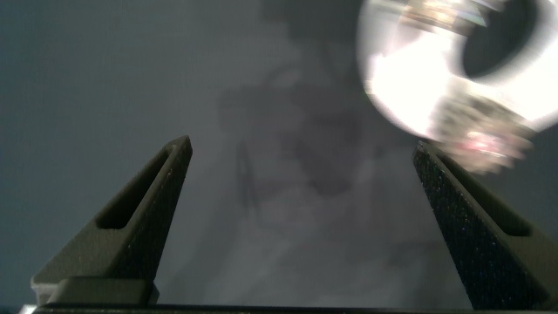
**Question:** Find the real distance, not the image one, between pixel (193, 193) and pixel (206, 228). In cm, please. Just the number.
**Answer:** 4.4

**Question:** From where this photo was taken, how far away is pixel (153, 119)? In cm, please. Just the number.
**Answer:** 22.1

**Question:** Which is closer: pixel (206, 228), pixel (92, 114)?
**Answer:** pixel (92, 114)

